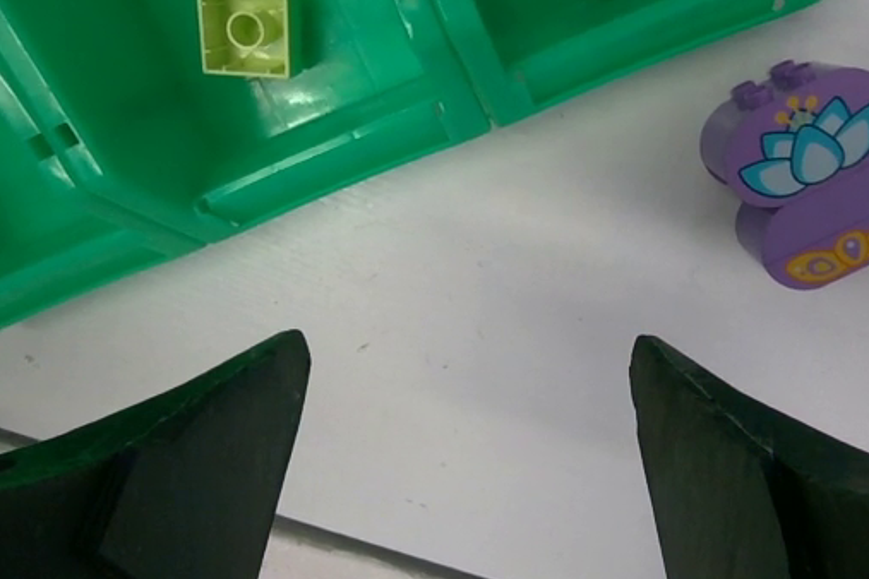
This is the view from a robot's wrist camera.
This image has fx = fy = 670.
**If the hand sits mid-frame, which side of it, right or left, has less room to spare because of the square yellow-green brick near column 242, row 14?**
Left.

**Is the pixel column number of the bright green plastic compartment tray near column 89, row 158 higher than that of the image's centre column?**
No.

